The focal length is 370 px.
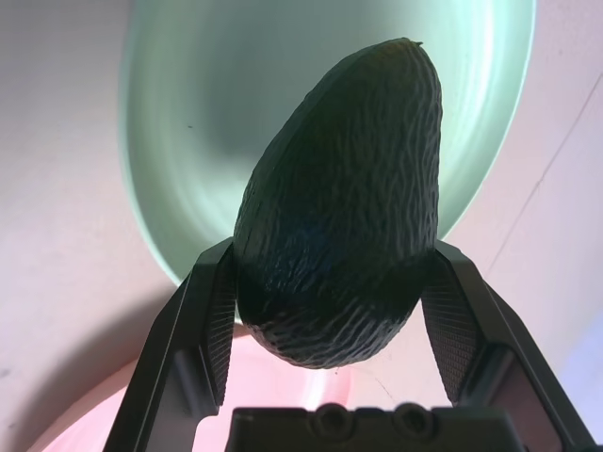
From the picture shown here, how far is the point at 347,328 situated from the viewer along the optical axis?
0.094 m

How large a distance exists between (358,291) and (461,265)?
3.0cm

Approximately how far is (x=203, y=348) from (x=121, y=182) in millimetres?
78

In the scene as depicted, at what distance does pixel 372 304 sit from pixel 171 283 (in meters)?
0.100

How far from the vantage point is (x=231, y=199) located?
15.3 centimetres

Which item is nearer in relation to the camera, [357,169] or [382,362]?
[357,169]

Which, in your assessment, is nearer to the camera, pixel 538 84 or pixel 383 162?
pixel 383 162

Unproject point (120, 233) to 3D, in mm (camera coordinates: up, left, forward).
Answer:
(-3, 66, 138)

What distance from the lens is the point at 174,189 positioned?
14.1cm

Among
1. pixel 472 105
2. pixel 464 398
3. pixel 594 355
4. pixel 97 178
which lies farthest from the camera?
pixel 594 355

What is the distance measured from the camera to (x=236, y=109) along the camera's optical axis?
0.137 m

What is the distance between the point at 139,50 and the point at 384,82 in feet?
0.251

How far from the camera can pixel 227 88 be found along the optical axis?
13.2 cm

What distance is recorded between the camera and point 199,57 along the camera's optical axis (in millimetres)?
123

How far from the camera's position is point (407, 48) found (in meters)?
0.093

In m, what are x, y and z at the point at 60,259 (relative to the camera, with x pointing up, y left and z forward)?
(-0.012, 0.084, 0.132)

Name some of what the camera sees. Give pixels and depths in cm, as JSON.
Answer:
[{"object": "dark green avocado", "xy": [343, 198], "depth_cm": 8.6}]

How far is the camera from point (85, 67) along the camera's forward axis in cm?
10.9
